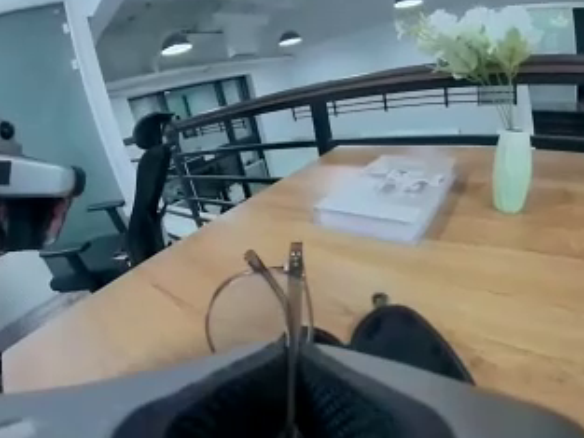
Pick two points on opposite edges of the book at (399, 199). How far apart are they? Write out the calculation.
Real size ≈ 19.9 cm
Edge pixels: (321, 199), (443, 199)
Apparent size = 443 − 321 = 122 px
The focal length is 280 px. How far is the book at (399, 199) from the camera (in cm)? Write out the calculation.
Distance from the camera = focal length × real size / apparent size = 280 × 19.9 / 122 = 45.7 cm
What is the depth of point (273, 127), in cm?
698.7
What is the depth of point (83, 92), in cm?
204.8
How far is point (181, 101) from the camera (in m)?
5.933
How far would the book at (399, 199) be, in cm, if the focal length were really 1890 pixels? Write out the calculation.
Distance from the camera = focal length × real size / apparent size = 1890 × 19.9 / 122 = 308.3 cm
